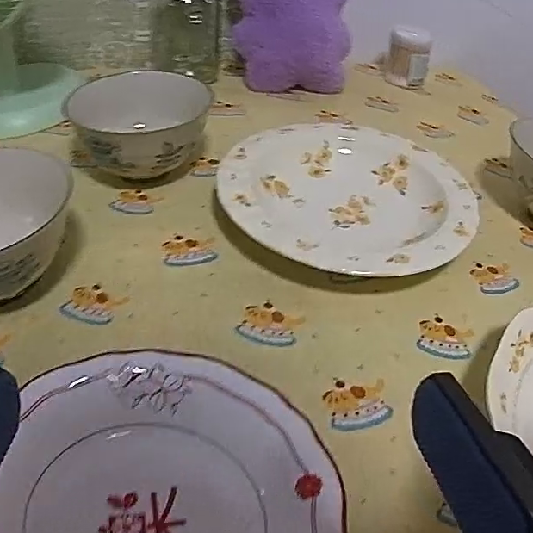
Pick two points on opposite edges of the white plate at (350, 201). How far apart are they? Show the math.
Actual span ≈ 20.1 cm
Opposite edges: (217, 179), (478, 220)
Span in pixels = √((478 - 217)² + (220 - 179)²) = 264 px
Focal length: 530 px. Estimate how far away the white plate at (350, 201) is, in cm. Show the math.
Distance from the camera = focal length × actual span / span in pixels = 530 × 20.1 / 264 = 40.4 cm
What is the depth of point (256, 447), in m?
0.240
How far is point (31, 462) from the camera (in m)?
0.232
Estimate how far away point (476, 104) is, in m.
0.603
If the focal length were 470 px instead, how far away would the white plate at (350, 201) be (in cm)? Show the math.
Distance from the camera = focal length × actual span / span in pixels = 470 × 20.1 / 264 = 35.8 cm
